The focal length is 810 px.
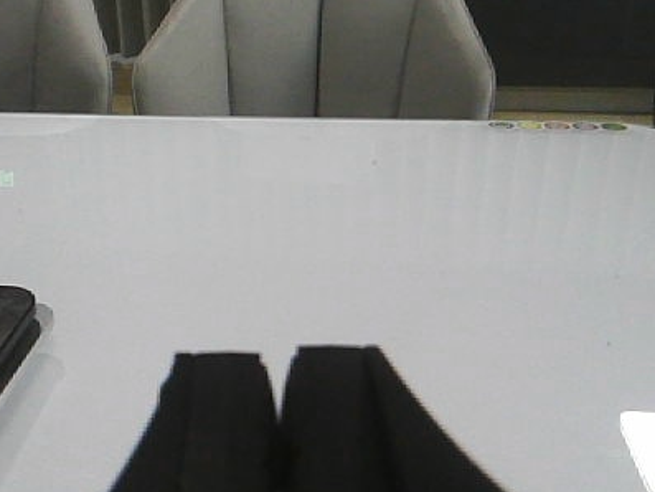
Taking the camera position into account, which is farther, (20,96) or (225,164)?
(20,96)

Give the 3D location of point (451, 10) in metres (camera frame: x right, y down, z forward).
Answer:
(0.157, -0.299, 1.033)

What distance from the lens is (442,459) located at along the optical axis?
9.5cm

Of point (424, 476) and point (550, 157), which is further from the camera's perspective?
point (550, 157)

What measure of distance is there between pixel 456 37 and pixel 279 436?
0.96 metres

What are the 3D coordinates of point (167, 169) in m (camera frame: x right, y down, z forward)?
(-0.146, -0.070, 0.731)

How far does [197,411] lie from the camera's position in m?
0.11

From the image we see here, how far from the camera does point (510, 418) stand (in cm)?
42.8

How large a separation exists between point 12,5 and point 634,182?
2.787 ft

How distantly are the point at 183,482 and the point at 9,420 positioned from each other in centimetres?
35.6

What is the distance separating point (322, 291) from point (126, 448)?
184mm

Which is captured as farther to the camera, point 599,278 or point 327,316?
point 599,278

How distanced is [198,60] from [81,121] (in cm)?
27.8

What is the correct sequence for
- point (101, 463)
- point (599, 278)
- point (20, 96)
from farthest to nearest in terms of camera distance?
point (20, 96) → point (599, 278) → point (101, 463)

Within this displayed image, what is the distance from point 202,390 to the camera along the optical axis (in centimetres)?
11.2

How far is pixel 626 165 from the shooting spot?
0.75m

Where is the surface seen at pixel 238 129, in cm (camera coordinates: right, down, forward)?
(-9.2, -12.1, 83.4)

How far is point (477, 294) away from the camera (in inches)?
21.16

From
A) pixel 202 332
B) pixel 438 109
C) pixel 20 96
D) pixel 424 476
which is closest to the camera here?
pixel 424 476

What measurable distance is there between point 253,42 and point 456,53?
0.28 m

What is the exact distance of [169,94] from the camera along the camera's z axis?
42.02 inches

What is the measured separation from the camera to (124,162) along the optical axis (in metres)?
0.74

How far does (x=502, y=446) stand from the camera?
16.14 inches
